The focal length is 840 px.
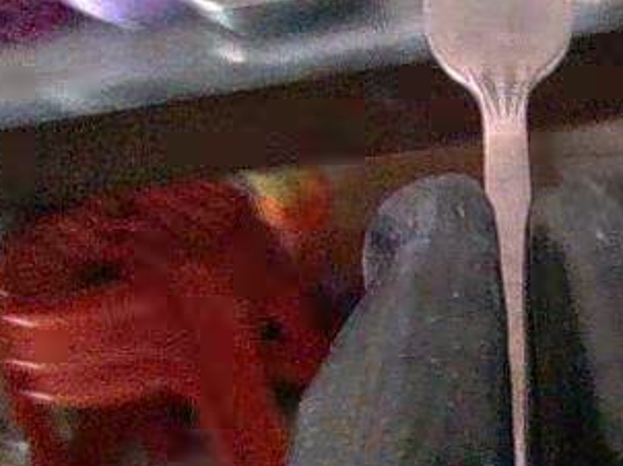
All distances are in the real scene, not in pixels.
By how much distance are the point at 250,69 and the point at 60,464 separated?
617mm

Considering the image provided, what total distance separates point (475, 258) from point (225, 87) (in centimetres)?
49.4

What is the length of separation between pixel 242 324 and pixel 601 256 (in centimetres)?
82.3

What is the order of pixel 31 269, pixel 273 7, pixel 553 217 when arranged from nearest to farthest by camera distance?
1. pixel 553 217
2. pixel 273 7
3. pixel 31 269

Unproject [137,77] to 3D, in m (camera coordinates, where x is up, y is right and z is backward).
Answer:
(0.103, -0.113, -0.570)

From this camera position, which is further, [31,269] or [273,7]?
[31,269]

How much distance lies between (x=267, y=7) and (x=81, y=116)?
144 millimetres

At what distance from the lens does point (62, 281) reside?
916 mm

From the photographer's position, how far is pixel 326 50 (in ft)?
1.75

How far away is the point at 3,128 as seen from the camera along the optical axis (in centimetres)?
59.7

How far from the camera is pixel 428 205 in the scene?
9.2 centimetres

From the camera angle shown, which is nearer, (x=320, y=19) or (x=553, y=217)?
(x=553, y=217)

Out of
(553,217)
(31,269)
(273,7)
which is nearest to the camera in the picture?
(553,217)

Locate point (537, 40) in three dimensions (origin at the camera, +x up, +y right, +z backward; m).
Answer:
(0.029, 0.033, -0.120)

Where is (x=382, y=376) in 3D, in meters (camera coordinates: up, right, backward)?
(-0.011, 0.006, -0.065)

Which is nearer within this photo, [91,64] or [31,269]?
[91,64]

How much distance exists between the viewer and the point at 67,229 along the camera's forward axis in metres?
0.98

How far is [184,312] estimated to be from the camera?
87.1 cm

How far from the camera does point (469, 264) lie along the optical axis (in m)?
0.08

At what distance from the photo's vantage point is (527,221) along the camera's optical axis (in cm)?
9.6

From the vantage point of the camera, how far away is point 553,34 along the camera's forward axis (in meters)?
0.12

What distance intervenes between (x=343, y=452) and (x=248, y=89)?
519 mm
